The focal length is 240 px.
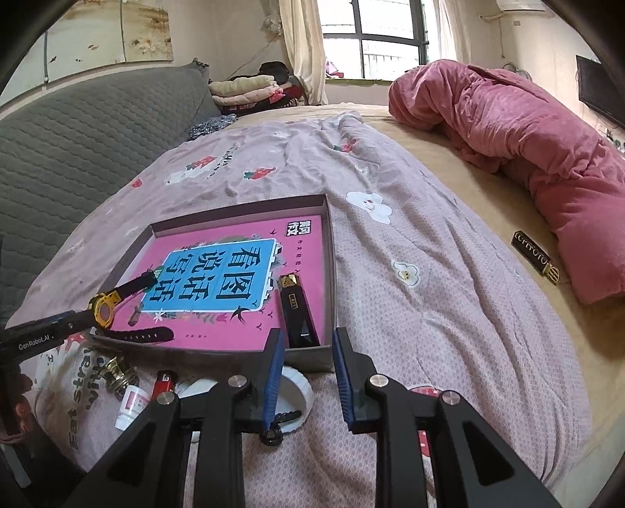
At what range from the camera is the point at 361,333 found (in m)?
0.185

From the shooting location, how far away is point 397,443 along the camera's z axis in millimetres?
48

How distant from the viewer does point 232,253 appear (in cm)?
29.2

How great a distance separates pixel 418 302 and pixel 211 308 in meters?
0.210

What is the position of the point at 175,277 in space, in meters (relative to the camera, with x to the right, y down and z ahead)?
(-0.172, 0.005, 0.273)

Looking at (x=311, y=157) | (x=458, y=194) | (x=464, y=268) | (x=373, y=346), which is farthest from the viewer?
(x=311, y=157)

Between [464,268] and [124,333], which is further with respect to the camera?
[464,268]

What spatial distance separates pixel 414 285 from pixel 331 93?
2.855 meters

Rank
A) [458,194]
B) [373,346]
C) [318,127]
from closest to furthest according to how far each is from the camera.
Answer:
[373,346] → [458,194] → [318,127]

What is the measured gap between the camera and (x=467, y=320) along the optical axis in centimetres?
18.5

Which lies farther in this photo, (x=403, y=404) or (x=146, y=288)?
(x=146, y=288)

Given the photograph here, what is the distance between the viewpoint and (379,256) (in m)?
0.260

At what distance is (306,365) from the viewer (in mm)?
167

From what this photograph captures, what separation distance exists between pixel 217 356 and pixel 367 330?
0.119 metres

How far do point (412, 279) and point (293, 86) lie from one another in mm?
2451

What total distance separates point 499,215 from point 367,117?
920 mm

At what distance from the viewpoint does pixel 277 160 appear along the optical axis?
0.537m

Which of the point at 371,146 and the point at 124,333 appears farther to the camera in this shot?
the point at 371,146

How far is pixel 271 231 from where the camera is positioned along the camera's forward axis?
0.317 meters

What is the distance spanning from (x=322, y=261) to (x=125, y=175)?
3.228 feet

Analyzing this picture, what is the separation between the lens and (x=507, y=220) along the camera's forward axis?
313mm

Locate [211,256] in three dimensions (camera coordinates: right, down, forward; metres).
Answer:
(-0.128, -0.022, 0.293)

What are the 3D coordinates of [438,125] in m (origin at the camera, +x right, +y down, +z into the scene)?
(0.481, -0.556, 0.679)
